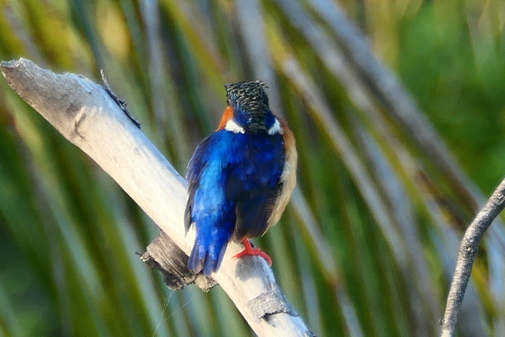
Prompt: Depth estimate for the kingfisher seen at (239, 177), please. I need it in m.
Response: 0.523 meters

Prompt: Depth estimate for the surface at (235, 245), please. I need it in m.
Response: 0.509 meters

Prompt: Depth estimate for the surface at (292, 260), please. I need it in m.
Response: 0.557 meters

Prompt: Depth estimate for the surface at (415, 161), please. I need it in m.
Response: 0.534 meters

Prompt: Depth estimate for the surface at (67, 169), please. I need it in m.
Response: 0.557 meters

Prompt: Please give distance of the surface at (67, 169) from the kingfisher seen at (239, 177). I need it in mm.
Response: 103 millimeters

